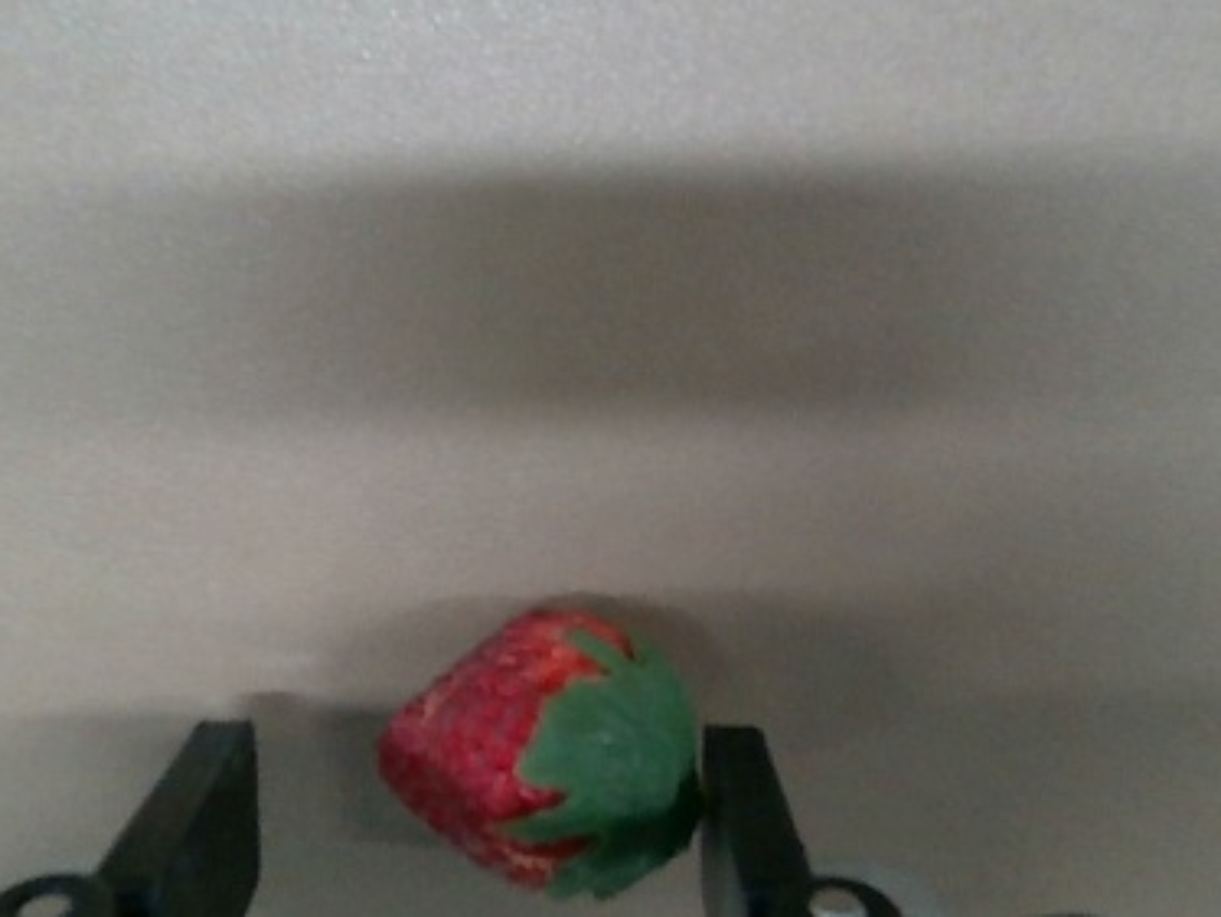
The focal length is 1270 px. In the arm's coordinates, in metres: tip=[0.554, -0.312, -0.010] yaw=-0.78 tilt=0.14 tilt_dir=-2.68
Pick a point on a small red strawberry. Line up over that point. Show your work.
Small red strawberry: at (540, 755)
Spot straight below the gripper: (475, 789)
Error right in the picture ≈ 0.010 m
Error up in the picture ≈ 0.020 m
Picture right, in the arm's axes = (cos(yaw), sin(yaw)) = (cos(-0.78), sin(-0.78)) = (0.711, -0.703)
Picture up, in the arm's axes = (-sin(yaw), cos(yaw)) = (0.703, 0.711)
Move = error right * picture right + error up * picture up = 0.010 * (0.711, -0.703) + 0.020 * (0.703, 0.711) = (0.021, 0.007) m
New position = tip + move = (0.554, -0.312) + (0.021, 0.007) = (0.575, -0.305) m
Distance to move = sqrt(0.021^2 + 0.007^2) = 0.022 m
Lined up to begin with (within 0.02 m)? 0.022 >= 0.02, so no
